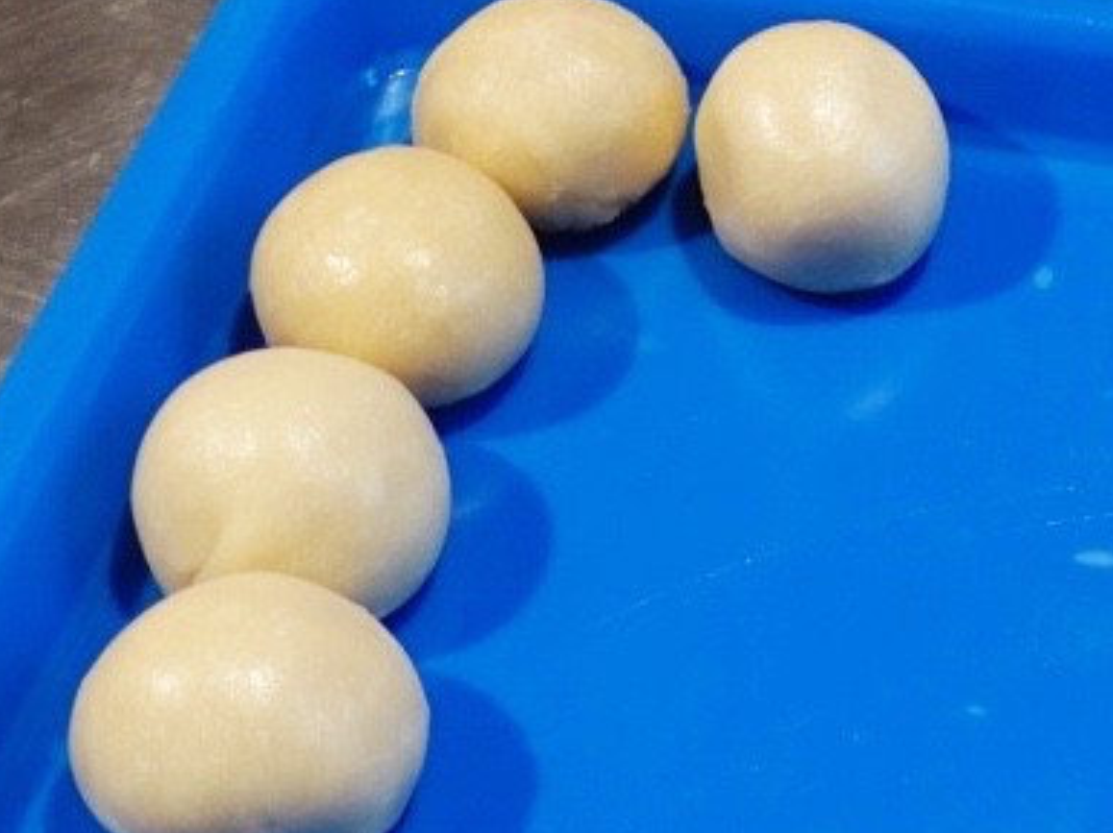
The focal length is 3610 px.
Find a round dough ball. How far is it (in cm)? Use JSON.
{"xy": [252, 730], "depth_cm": 80.3}
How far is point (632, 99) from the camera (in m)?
0.939
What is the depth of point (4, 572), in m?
0.844
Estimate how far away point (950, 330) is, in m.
0.945
